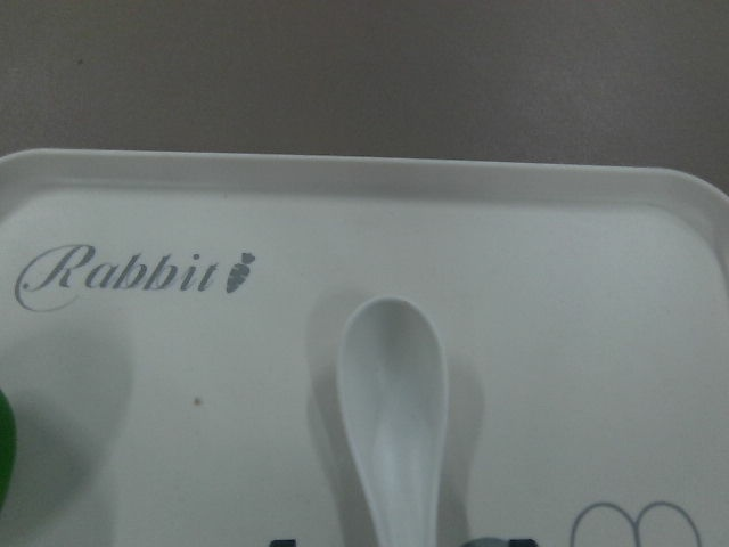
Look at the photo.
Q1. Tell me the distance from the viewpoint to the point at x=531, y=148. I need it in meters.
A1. 0.227 meters

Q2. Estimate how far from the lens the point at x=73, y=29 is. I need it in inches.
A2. 9.8 inches

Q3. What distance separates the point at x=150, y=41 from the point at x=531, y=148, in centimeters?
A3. 18.0 centimeters

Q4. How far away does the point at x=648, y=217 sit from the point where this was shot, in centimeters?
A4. 21.2 centimeters

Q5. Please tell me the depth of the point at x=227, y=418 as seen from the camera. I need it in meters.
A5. 0.180 meters

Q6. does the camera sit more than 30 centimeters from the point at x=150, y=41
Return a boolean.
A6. false

